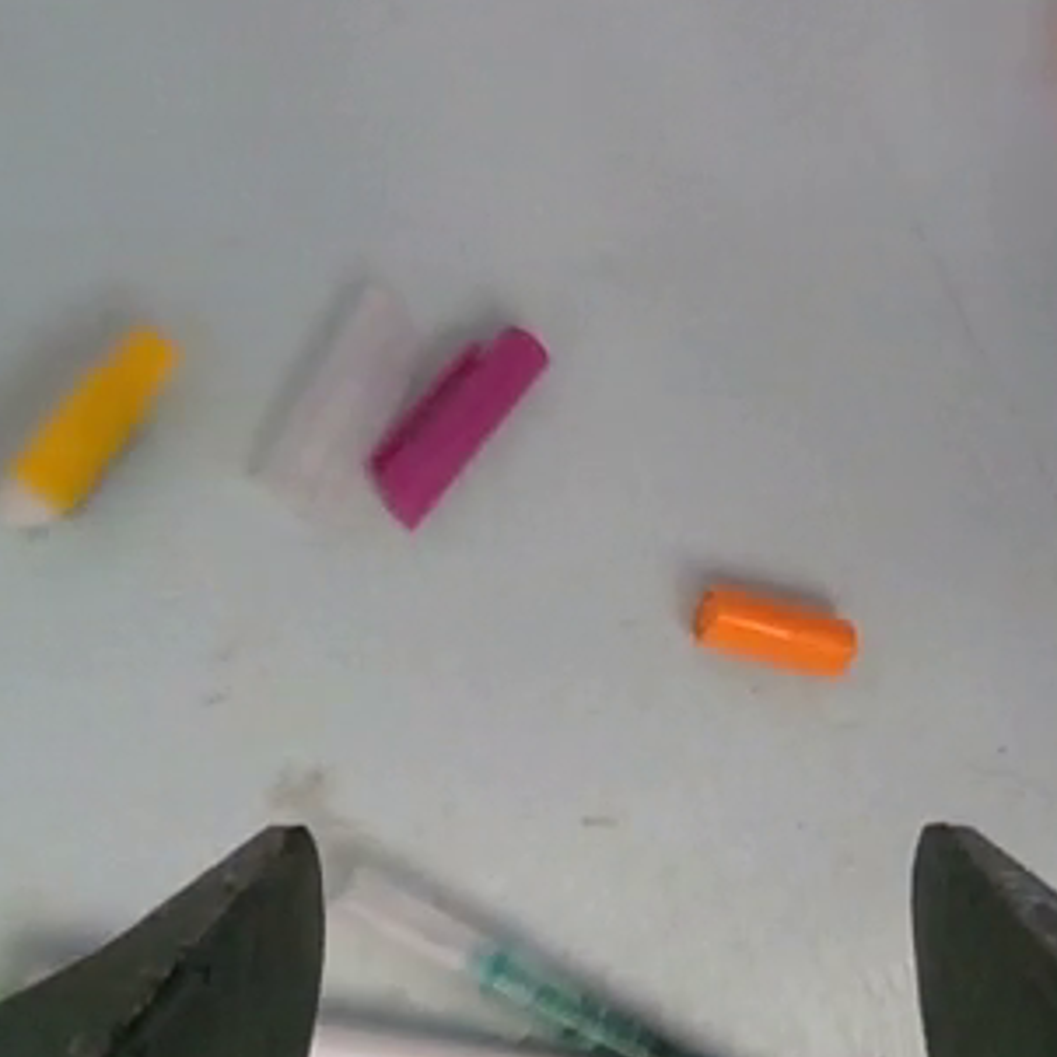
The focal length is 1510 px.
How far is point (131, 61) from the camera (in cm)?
26.6
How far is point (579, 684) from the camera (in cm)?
29.0
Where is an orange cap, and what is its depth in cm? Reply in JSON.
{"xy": [750, 624], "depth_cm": 29.2}
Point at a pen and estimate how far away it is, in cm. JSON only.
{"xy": [379, 901], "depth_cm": 27.8}
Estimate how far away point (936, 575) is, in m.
0.314
